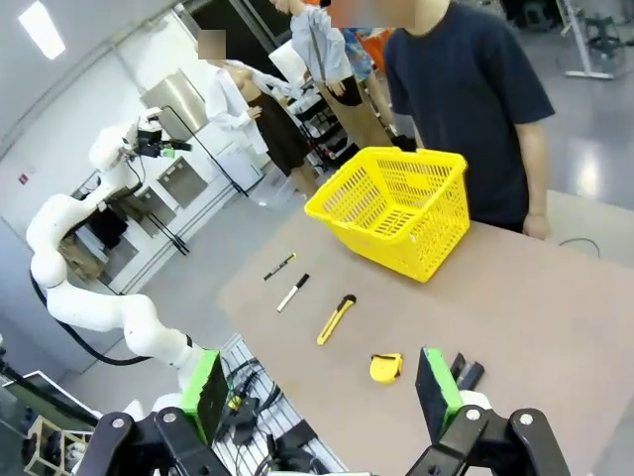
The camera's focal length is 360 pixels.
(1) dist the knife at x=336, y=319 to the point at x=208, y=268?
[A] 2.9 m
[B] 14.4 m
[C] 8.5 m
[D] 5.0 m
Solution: [A] 2.9 m
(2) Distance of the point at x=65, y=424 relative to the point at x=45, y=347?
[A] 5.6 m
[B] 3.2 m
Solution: [B] 3.2 m
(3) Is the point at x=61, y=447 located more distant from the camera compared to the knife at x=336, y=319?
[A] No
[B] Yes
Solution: [B] Yes
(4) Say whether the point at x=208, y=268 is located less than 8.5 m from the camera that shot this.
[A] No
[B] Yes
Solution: [B] Yes
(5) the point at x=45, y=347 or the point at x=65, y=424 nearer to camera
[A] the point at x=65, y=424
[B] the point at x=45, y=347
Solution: [A] the point at x=65, y=424
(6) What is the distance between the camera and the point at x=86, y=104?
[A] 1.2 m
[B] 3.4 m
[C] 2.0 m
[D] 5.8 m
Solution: [B] 3.4 m
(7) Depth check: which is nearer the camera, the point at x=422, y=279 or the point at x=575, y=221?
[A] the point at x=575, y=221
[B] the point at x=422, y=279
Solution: [B] the point at x=422, y=279
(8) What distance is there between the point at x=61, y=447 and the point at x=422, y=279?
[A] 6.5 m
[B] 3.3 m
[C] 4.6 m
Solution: [B] 3.3 m
